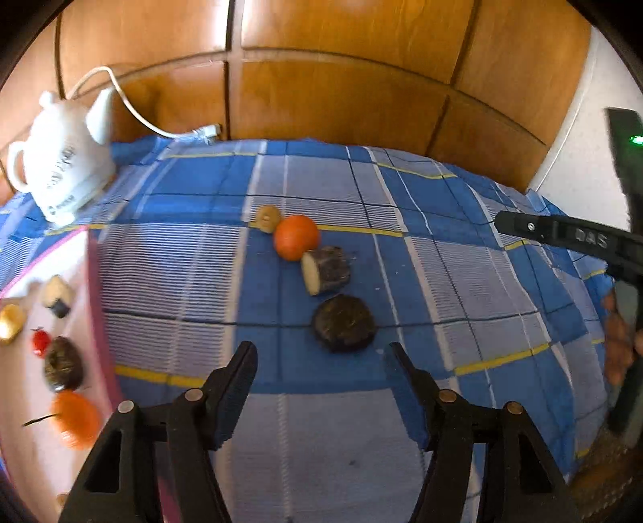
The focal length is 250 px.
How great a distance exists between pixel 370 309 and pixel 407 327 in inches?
1.36

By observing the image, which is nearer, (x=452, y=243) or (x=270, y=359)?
(x=270, y=359)

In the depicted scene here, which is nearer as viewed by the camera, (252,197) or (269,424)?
(269,424)

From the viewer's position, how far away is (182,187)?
0.254 meters

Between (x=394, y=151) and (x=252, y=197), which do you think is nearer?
(x=252, y=197)

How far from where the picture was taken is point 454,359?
0.179 metres

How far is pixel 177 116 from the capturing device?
0.307m

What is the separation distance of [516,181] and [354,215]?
564 mm

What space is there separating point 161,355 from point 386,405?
6.42 inches

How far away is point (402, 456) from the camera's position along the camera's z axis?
129 mm

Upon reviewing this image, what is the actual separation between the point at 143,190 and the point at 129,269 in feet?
0.454

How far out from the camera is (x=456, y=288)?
8.97 inches

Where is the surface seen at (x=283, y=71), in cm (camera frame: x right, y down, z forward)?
(-5.7, -32.9, 28.4)

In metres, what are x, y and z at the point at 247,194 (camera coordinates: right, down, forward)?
(-0.082, -0.098, 0.262)

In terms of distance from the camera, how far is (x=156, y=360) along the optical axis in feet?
0.465

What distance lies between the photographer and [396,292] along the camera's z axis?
0.214 meters

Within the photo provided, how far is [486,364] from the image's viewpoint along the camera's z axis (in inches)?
7.00

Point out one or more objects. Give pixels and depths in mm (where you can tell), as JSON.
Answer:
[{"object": "dark round flat fruit", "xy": [345, 324], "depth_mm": 163}, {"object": "wood-panel wall", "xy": [342, 81], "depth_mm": 305}, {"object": "blue plaid tablecloth", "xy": [442, 282], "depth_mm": 229}, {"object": "small red fruit", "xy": [40, 342]}, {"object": "small brownish fruit", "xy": [268, 217], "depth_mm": 218}]
